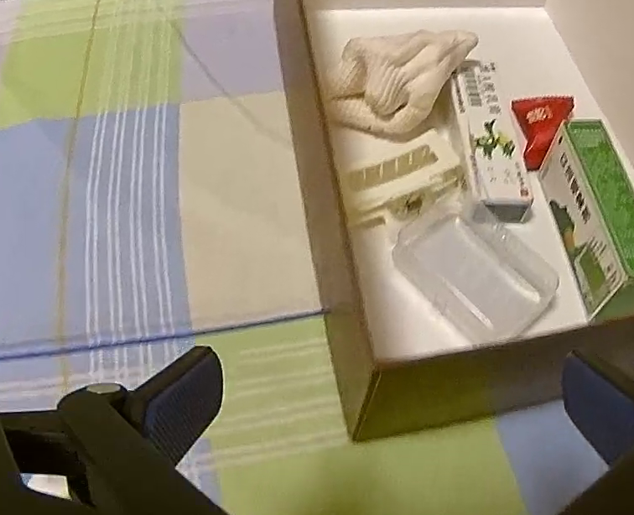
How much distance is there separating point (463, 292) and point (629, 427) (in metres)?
0.260

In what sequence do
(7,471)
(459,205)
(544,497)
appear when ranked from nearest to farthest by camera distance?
1. (7,471)
2. (544,497)
3. (459,205)

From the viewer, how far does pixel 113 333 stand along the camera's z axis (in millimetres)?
339

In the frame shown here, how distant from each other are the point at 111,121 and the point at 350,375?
10.08 inches

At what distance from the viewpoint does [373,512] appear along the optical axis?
0.971 feet

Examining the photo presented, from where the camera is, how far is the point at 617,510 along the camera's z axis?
6.3 cm

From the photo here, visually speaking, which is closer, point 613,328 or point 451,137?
point 613,328

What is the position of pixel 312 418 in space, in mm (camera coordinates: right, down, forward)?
(-4, 84, 321)

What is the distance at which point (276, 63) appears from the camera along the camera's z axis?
0.453 meters

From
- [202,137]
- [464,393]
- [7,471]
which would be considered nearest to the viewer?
[7,471]

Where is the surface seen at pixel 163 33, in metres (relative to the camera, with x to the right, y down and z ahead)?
(-0.124, -0.173, 0.463)

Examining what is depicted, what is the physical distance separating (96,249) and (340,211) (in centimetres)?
18.7

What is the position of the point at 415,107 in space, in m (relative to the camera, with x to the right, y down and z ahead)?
(0.062, -0.095, 0.385)

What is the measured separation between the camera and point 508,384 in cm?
26.8

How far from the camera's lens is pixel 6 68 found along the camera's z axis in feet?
1.435

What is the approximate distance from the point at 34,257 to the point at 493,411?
280 mm

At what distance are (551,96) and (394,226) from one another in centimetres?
18.7

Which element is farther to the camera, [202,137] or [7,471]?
[202,137]

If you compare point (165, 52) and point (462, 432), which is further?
point (165, 52)

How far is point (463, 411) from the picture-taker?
11.73 inches

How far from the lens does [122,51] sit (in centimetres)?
45.1

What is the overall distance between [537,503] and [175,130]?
1.060 feet

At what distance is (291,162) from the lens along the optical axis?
406 mm
